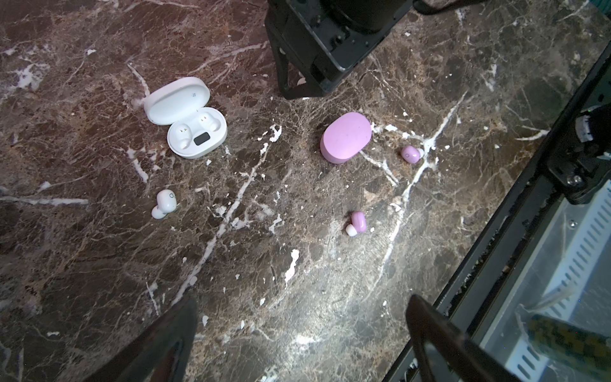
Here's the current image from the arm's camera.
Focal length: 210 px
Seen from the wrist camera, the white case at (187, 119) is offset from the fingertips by eleven centimetres to the left.
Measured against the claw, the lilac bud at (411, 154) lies right.
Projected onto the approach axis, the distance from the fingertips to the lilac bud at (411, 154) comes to eighteen centimetres.
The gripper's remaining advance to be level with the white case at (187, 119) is sixteen centimetres.
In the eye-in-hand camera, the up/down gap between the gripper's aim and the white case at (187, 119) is four centimetres up.
